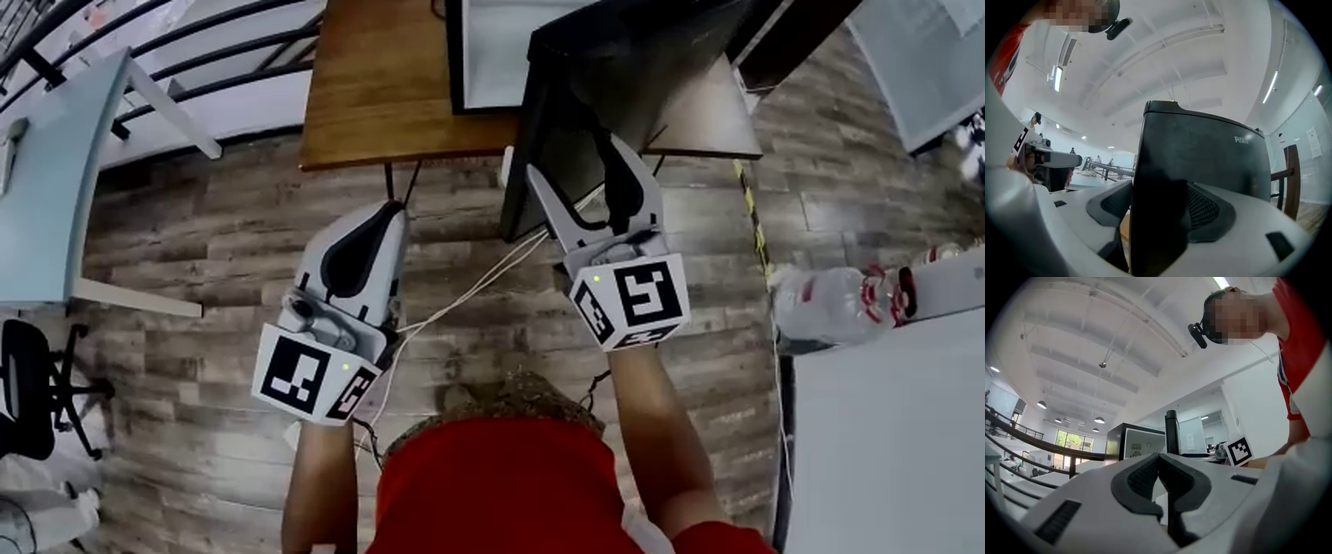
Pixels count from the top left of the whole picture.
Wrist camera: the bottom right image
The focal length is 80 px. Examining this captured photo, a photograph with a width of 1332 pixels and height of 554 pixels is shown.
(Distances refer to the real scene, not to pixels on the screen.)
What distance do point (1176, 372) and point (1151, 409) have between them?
134.1 cm

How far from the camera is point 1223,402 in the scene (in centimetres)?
269.1

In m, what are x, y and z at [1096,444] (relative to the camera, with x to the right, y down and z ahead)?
(-5.003, 2.423, 5.553)

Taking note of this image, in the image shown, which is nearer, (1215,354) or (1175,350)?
(1215,354)

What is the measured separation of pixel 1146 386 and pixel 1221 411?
3.159 metres

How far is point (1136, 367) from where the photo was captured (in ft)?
8.433

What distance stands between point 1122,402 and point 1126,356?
2.986 metres

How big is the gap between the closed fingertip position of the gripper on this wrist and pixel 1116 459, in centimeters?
34.8

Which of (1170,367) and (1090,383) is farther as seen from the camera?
(1090,383)

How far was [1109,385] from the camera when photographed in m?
3.338

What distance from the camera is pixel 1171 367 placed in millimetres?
2373

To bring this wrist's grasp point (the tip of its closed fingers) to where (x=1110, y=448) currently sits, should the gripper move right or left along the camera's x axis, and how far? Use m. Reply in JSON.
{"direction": "left", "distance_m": 0.300}

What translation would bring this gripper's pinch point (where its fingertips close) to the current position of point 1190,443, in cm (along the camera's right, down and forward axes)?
(146.2, 123.6, 325.4)

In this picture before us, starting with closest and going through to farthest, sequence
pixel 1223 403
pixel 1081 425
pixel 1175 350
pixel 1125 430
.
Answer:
pixel 1125 430, pixel 1175 350, pixel 1223 403, pixel 1081 425

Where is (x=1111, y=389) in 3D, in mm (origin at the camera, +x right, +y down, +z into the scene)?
(-2247, -1206, 3639)

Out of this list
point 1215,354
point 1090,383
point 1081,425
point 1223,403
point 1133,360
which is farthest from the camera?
point 1081,425

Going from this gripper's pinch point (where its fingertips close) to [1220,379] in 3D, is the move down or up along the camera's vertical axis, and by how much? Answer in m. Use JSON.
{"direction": "up", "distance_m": 0.702}

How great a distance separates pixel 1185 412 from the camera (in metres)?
4.000

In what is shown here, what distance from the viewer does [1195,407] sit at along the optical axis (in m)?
3.647

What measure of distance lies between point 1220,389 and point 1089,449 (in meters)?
9.271

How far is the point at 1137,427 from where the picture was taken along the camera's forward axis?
43.2 cm

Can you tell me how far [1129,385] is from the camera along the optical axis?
3.572 metres

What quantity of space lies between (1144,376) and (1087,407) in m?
4.463

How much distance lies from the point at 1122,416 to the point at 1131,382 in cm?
225.4

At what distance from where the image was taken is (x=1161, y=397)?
7.732 ft

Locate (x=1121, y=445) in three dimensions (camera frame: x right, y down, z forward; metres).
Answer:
(-0.166, 0.147, 0.346)

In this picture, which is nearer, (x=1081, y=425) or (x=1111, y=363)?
(x=1111, y=363)
